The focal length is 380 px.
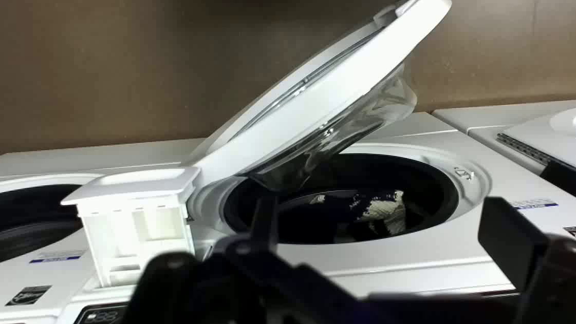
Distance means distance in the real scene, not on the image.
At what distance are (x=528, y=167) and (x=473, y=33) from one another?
0.683 metres

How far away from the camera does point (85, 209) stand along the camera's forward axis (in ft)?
1.443

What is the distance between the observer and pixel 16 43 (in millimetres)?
1143

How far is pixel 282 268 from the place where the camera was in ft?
0.330

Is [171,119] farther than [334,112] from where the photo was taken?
Yes

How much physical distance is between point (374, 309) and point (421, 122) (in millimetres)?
1058

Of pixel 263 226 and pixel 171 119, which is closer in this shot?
pixel 263 226

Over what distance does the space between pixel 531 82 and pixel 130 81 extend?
129.8 cm

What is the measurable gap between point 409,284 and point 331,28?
89.7cm

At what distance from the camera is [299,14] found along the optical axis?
1108 mm

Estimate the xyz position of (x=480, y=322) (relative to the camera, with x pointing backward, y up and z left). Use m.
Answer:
(-0.086, -0.038, -0.045)

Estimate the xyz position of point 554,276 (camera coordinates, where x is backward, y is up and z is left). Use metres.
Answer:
(-0.093, -0.029, -0.068)

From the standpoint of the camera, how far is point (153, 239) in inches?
18.05

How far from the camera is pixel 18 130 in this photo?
4.015ft

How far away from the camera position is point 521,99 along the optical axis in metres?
1.252

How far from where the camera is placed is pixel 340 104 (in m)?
0.451

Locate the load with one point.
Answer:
(384, 215)
